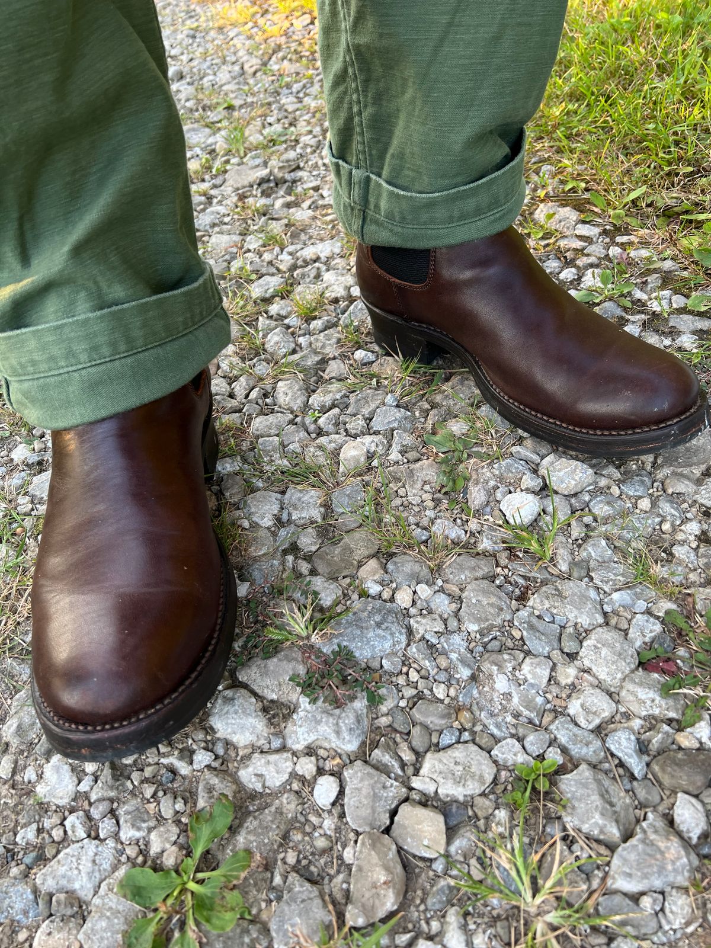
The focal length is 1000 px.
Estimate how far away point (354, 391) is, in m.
0.80
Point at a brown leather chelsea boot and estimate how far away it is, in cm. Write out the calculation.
Position in the image: (129, 581)
Edges: (109, 758), (151, 402)
Apparent size = sqrt((151 - 109)**2 + (758 - 402)**2) = 358 px
True size ~ 21.2 cm
Distance = focal length * true size / apparent size = 1000 * 21.2 / 358 = 59.2 cm
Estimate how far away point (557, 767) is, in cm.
56.3
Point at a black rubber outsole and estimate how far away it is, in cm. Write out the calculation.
Position in the image: (169, 706)
Edges: (101, 761), (214, 428)
Apparent size = sqrt((214 - 101)**2 + (761 - 428)**2) = 352 px
True size ~ 19.8 cm
Distance = focal length * true size / apparent size = 1000 * 19.8 / 352 = 56.2 cm
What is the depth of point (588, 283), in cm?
84.3
